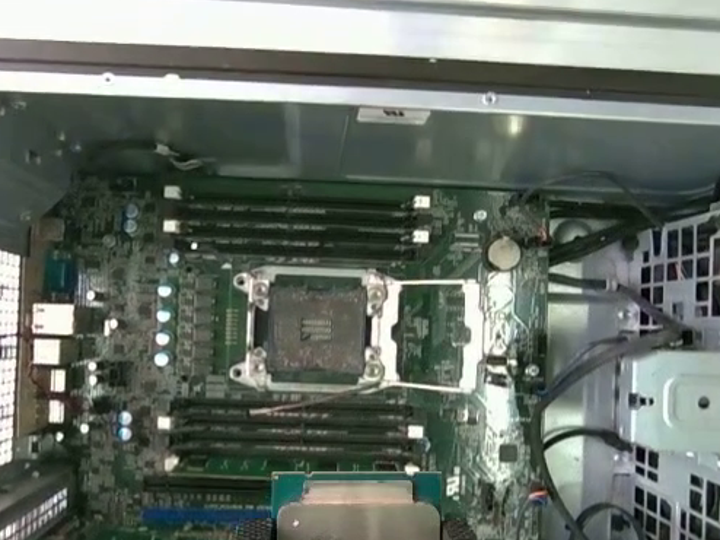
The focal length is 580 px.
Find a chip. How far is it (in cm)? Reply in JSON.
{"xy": [317, 323], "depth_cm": 35.3}
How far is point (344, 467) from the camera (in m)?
0.349
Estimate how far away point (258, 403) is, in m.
0.351
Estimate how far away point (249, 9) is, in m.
0.381
